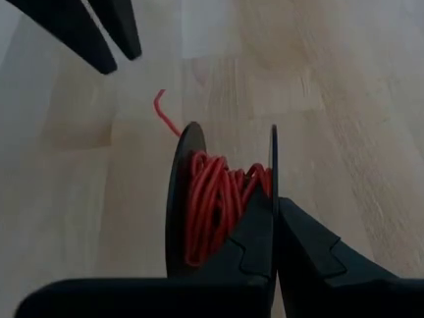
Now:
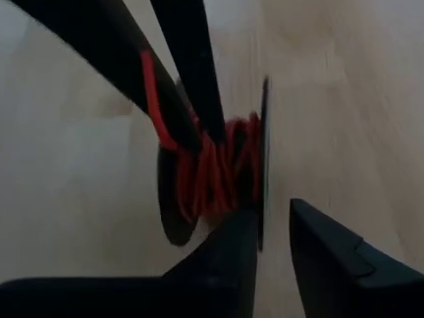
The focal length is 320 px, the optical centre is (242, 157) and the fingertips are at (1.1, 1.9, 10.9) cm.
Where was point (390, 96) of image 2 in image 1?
[365, 119]
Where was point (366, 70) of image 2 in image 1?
[342, 93]
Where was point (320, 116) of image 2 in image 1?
[297, 141]
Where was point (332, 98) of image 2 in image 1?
[309, 124]
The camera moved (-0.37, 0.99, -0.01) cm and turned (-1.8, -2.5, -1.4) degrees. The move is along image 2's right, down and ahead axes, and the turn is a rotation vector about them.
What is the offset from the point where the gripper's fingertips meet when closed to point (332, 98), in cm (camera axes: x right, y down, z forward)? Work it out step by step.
Match in image 1: (309, 124)
Lens distortion: small
With the camera's turn undone = (309, 124) rotated by (1.8, 2.5, 1.4) degrees = (325, 115)
Shift in y = 115 - 98 = 17 px
Pixels from centre = 115 - 157 = -42 px
Depth = (focal length · move down - pixels from centre · move ahead) / shift = (320 · 0.99 - (-42) · (-0.01)) / 17 = (316.8 - 0.42) / 17 = 316.38 / 17 = 18.6 cm
Right of the camera = (x - centre x) · depth / focal length = (332 - 242) · 18.6 / 320 = 5.2 cm
Down from the camera = (y - centre y) · depth / focal length = (98 - 157) · 18.6 / 320 = -3.4 cm
Offset = (right, down, depth) - fingertips = (5.2, -3.4, 18.6) - (1.1, 1.9, 10.9) = (4.1, -5.3, 7.7) cm
Between the fingers? no
